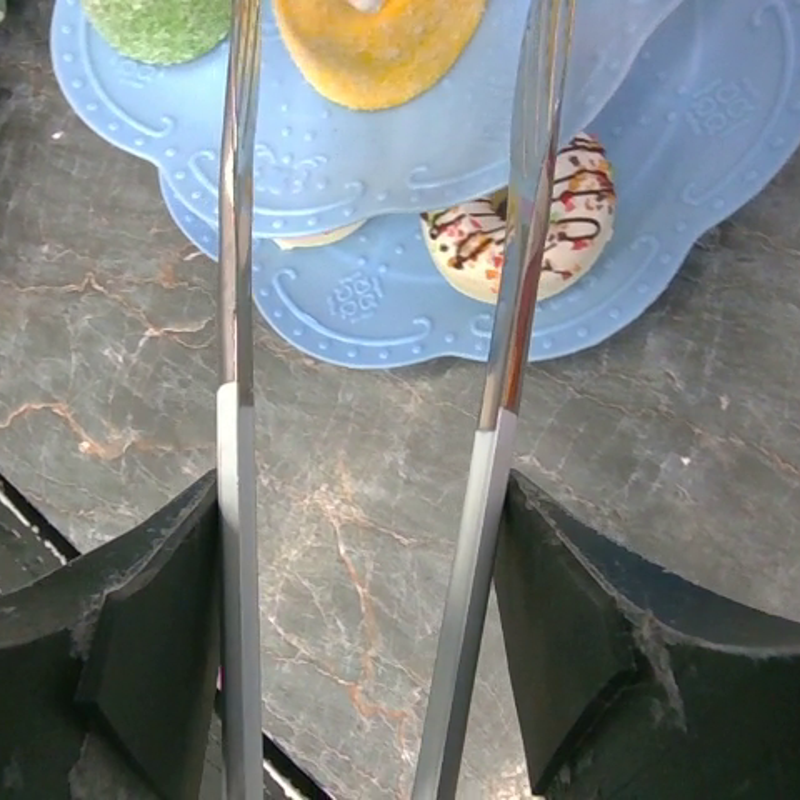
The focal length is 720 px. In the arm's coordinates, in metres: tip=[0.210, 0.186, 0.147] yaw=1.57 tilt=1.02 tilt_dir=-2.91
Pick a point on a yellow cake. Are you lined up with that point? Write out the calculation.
Yellow cake: at (372, 57)
Going straight down, the gripper lands at: (492, 477)
Gap right in the image ≈ -0.006 m
Gap up in the image ≈ 0.107 m
Image right, in the arm's axes = (cos(yaw), sin(yaw)) = (cos(1.57), sin(1.57)) = (0.001, 1.000)
Image up, in the arm's axes = (-sin(yaw), cos(yaw)) = (-1.000, 0.001)
Move = gap right × image right + gap up × image up = -0.006 × (0.001, 1.000) + 0.107 × (-1.000, 0.001) = (-0.107, -0.006) m
New position = tip + move = (0.210, 0.186) + (-0.107, -0.006) = (0.103, 0.180) m
Distance to move = √((-0.107)² + (-0.006)²) = 0.107 m
Lined up (within 0.02 m)? 0.107 ≥ 0.02, so no
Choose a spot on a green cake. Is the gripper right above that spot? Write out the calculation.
Green cake: at (160, 32)
Going straight down, the gripper lands at: (492, 477)
Gap right in the image ≈ -0.072 m
Gap up in the image ≈ 0.129 m
Image right, in the arm's axes = (cos(yaw), sin(yaw)) = (cos(1.57), sin(1.57)) = (0.001, 1.000)
Image up, in the arm's axes = (-sin(yaw), cos(yaw)) = (-1.000, 0.001)
Move = gap right × image right + gap up × image up = -0.072 × (0.001, 1.000) + 0.129 × (-1.000, 0.001) = (-0.129, -0.072) m
New position = tip + move = (0.210, 0.186) + (-0.129, -0.072) = (0.081, 0.114) m
Distance to move = √((-0.129)² + (-0.072)²) = 0.148 m
Lined up (within 0.02 m)? 0.148 ≥ 0.02, so no
